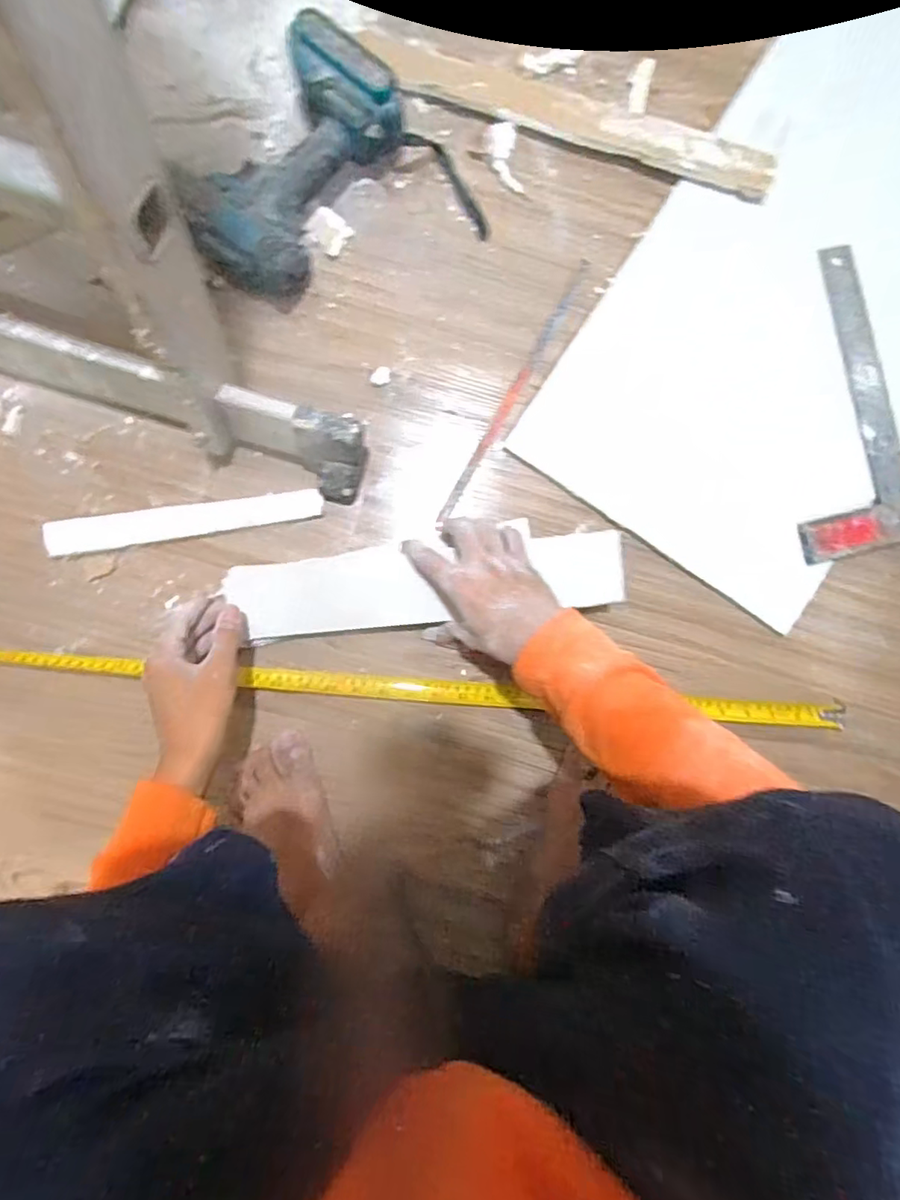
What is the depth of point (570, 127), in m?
0.556
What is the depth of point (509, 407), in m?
0.570
